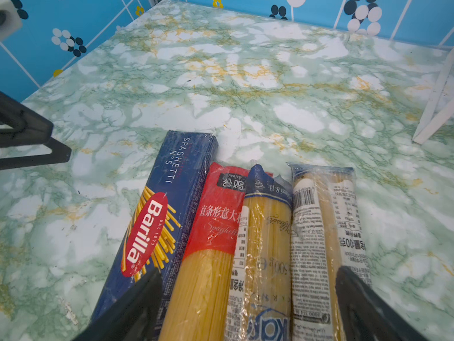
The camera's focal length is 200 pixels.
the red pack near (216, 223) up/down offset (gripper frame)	down: 0.058 metres
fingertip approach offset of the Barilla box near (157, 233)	0.094 metres
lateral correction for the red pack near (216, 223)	left
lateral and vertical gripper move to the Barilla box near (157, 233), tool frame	left: 0.094 metres, then down: 0.067 metres
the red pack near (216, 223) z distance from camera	0.209 metres
